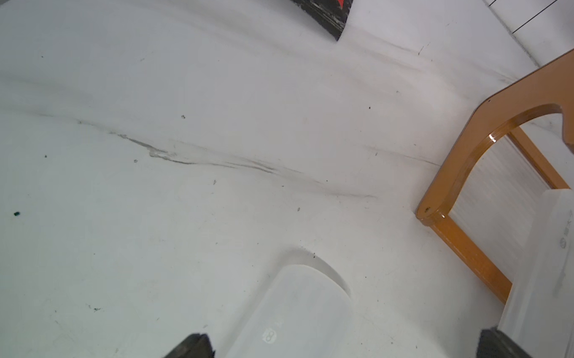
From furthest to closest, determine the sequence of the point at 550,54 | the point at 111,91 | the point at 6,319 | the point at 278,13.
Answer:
the point at 550,54, the point at 278,13, the point at 111,91, the point at 6,319

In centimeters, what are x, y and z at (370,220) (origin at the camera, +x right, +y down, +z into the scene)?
(8.4, 3.9, 26.9)

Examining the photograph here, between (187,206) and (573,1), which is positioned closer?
(187,206)

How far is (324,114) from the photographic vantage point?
0.28 metres

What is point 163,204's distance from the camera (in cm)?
23.2

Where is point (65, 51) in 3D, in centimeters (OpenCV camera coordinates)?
(-15.8, -8.7, 23.7)

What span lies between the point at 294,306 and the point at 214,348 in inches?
2.53

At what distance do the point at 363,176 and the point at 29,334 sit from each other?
0.26 m

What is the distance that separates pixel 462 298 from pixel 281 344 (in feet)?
0.65

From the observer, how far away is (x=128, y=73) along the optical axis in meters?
0.24

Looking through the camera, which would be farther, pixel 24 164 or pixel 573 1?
pixel 573 1

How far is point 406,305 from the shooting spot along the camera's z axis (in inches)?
10.25

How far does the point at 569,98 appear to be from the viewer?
0.19m

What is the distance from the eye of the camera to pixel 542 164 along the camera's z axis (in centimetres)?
32.2

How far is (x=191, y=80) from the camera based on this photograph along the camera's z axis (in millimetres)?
254

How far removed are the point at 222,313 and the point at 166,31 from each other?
0.22 meters

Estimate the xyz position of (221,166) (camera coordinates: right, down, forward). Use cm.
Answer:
(-5.1, -0.9, 24.6)

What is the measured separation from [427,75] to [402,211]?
0.535ft

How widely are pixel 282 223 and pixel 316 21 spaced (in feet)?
0.63

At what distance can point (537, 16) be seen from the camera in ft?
1.20

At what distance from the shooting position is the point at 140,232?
0.23 m

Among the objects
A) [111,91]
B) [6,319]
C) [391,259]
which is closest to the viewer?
[6,319]

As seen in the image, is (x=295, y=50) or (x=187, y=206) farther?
(x=295, y=50)
